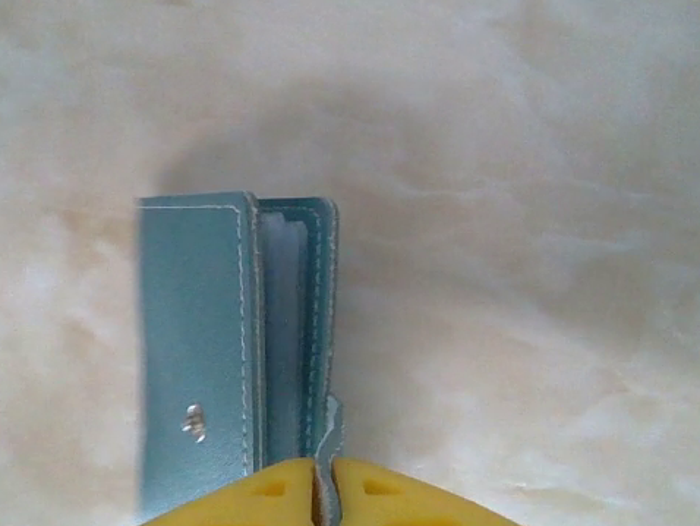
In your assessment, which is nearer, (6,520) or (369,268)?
(369,268)

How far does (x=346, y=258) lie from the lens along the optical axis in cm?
16.0

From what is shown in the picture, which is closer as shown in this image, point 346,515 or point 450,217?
point 346,515

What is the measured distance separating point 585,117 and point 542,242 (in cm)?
3.2

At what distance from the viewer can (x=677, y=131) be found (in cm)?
13.9

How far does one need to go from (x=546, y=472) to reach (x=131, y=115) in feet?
0.514

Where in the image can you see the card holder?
[202,340]

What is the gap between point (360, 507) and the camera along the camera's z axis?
0.240 ft

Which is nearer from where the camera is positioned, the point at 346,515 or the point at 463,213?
the point at 346,515

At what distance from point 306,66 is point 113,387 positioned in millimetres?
117

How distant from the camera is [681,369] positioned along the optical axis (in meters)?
0.142

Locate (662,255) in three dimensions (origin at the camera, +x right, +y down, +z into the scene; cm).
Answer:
(7.4, -0.2, 14.1)

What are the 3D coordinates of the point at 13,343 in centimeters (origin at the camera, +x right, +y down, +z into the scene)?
(-11.7, 2.8, 19.1)

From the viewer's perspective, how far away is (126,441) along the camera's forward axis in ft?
0.598

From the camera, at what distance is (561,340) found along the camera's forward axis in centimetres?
14.8

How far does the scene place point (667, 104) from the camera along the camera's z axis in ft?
0.457

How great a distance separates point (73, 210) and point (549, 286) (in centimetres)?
14.6

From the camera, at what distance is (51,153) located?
0.182 m
